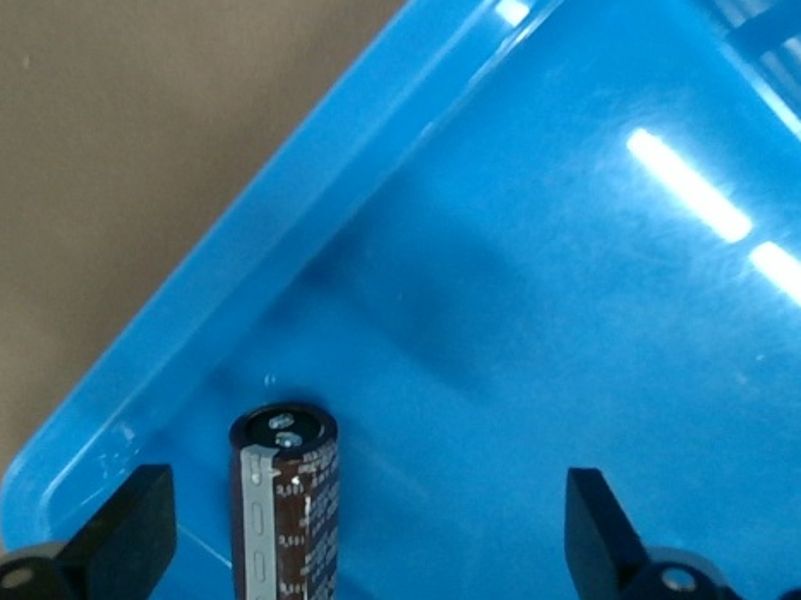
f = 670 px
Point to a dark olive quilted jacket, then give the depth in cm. not in frame
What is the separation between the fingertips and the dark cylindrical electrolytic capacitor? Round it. about 3cm
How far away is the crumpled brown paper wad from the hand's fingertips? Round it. not in view
